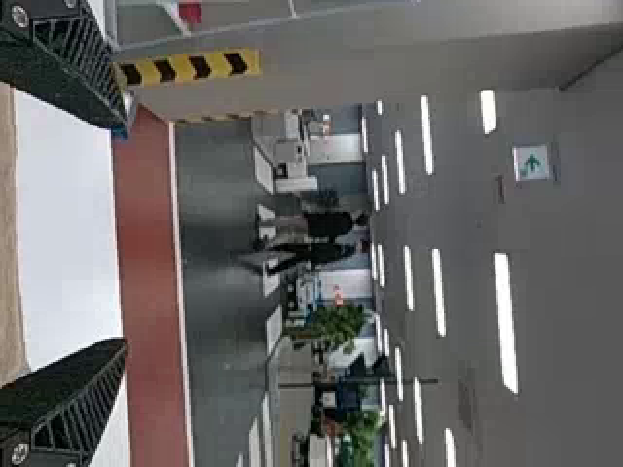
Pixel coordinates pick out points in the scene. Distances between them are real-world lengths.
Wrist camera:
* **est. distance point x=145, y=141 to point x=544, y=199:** 2.84 m
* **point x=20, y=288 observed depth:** 0.39 m
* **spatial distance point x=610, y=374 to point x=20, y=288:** 3.07 m
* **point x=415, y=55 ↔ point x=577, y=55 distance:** 0.91 m
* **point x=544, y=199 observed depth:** 3.17 m
